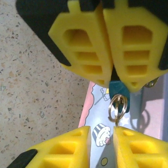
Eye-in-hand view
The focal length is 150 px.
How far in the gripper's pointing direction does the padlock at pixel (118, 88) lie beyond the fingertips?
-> 0.2 inches.
